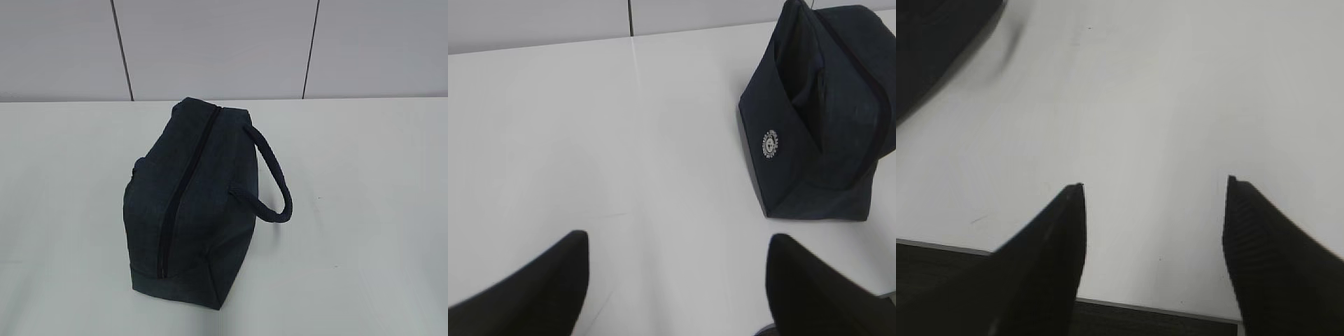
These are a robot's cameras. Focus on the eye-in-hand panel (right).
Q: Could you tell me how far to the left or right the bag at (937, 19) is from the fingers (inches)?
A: left: 8
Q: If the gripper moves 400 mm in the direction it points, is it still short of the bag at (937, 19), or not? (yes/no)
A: no
